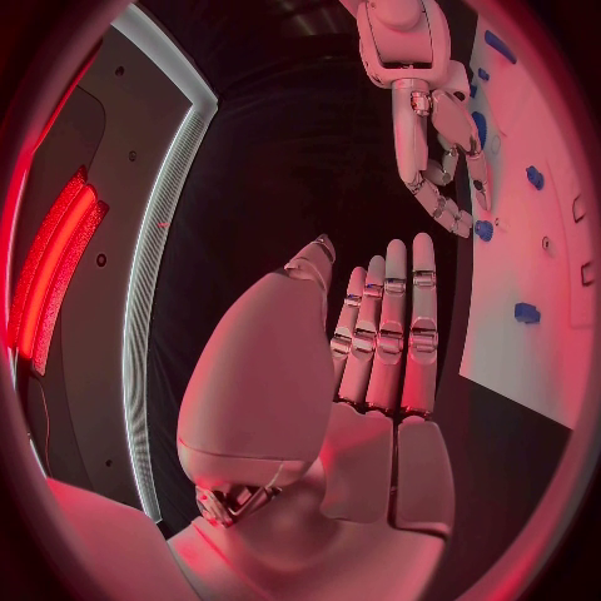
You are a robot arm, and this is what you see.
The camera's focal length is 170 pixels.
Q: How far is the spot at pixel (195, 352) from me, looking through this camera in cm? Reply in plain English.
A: The spot at pixel (195, 352) is at a depth of 74.9 cm.
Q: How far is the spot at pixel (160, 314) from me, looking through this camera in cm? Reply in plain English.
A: The spot at pixel (160, 314) is at a depth of 89.6 cm.
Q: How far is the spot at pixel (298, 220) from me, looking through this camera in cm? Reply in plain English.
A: The spot at pixel (298, 220) is at a depth of 62.6 cm.
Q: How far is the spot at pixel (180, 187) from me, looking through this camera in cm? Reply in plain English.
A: The spot at pixel (180, 187) is at a depth of 100.1 cm.
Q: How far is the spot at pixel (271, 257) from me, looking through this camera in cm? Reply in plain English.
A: The spot at pixel (271, 257) is at a depth of 65.0 cm.
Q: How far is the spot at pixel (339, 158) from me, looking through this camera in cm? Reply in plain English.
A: The spot at pixel (339, 158) is at a depth of 59.2 cm.
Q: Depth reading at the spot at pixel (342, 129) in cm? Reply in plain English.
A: The camera sees the spot at pixel (342, 129) at a depth of 60.3 cm.
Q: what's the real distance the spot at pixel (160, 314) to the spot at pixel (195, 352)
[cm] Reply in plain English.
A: The direct distance between the spot at pixel (160, 314) and the spot at pixel (195, 352) works out to 44.9 cm.
